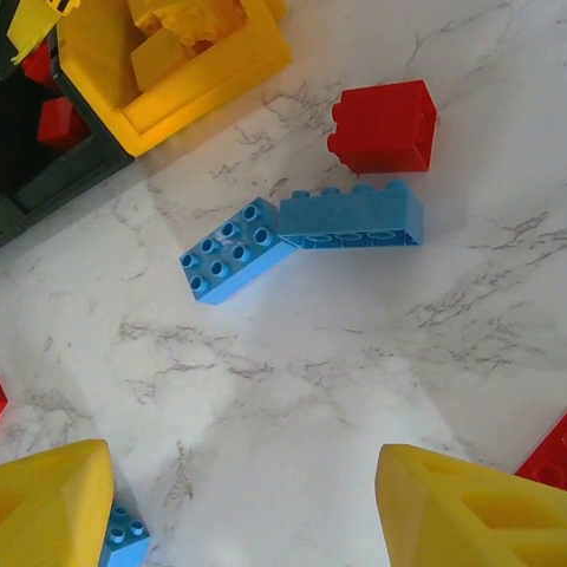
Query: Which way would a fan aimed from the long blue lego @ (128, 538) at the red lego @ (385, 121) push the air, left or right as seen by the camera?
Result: Right
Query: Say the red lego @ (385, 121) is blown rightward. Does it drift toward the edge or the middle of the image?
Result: The edge
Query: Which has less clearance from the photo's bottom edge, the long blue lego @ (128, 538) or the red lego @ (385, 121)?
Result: The long blue lego
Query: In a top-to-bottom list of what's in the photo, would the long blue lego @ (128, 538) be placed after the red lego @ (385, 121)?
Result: Yes
